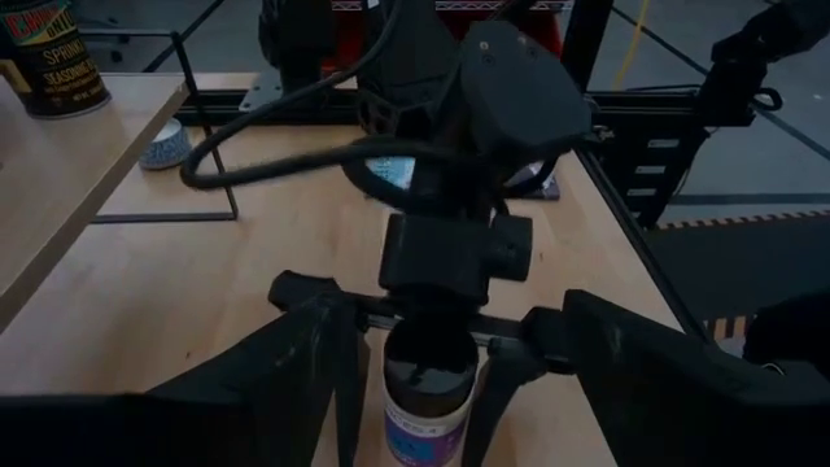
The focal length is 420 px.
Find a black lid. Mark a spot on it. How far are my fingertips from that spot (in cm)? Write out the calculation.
Where the fingertips would meet: pixel (457, 311), depth ~ 11.0 cm
Black lid: pixel (431, 350), depth ~ 19.8 cm
Ahead = object depth - fingertip depth = 19.8 - 11.0 = 8.8 cm
Right of the fingertips ~ -0.4 cm
Down from the fingertips ~ 3.4 cm
Total distance = sqrt(ahead**2 + right**2 + down**2) = sqrt(8.8**2 + (-0.4)**2 + 3.4**2) = 9.4 cm
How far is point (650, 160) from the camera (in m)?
0.631
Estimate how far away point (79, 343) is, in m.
0.319
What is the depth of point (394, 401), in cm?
19.9
